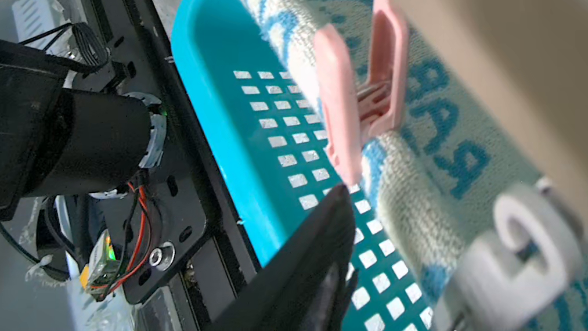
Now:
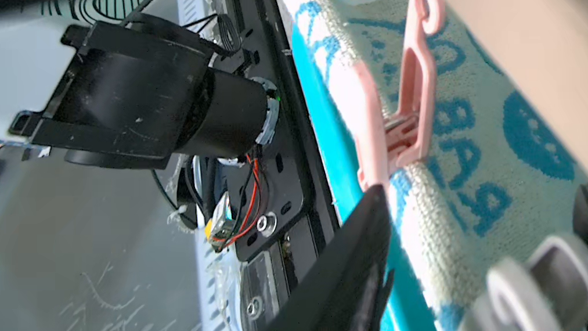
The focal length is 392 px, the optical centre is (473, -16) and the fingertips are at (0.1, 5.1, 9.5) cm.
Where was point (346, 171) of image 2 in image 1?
[253, 185]
